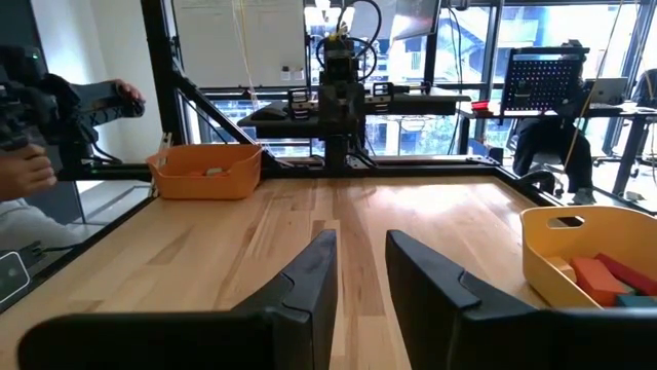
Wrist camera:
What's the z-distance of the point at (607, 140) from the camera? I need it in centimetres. 343.0cm.
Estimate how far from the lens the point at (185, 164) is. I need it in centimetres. 71.6cm.
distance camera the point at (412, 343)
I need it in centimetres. 8.2cm.
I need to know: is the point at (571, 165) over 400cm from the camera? No.
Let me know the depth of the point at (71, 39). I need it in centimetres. 257.8cm.
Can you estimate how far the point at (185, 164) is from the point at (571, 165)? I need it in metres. 2.865m.
